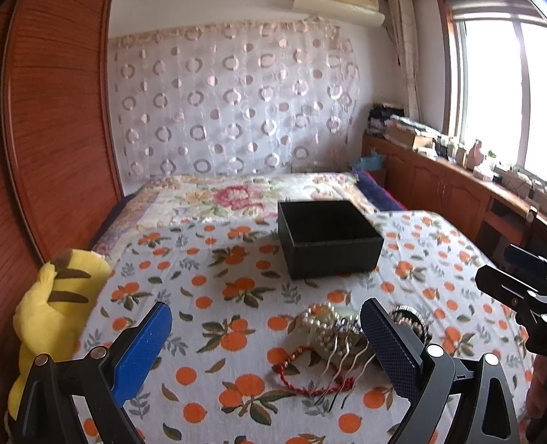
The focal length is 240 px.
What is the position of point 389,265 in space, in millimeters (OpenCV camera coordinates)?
(181, 65, 329)

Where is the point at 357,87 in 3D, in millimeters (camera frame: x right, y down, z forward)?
(828, -1332, 1943)

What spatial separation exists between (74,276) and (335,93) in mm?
2308

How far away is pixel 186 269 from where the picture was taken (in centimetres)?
32.2

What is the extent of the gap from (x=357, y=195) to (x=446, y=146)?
3.523 feet

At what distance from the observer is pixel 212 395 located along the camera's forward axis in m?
0.17

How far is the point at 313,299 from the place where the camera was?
27.6 cm

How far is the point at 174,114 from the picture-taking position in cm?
182.1

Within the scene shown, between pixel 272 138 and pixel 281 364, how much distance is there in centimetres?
211.5

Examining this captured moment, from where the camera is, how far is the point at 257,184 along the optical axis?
4.478ft

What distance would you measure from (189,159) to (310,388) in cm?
217.2

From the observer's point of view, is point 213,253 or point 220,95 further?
point 220,95

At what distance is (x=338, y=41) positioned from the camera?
169.8 cm

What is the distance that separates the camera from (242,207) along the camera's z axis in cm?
112.8

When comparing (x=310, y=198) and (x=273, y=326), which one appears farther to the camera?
(x=310, y=198)

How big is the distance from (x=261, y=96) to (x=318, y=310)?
205.5cm

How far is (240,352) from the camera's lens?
210mm

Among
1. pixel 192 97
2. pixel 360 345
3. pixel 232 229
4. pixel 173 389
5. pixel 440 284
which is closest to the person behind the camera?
pixel 173 389

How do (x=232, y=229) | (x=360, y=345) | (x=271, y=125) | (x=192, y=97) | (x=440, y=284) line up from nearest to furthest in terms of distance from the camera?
(x=360, y=345) → (x=440, y=284) → (x=232, y=229) → (x=192, y=97) → (x=271, y=125)

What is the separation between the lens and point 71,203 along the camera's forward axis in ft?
2.27

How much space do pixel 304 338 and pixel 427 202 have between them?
166.9 cm

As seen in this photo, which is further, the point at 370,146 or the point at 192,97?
the point at 370,146

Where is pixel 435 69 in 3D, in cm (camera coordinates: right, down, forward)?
(145.6, -139.7, 139.1)
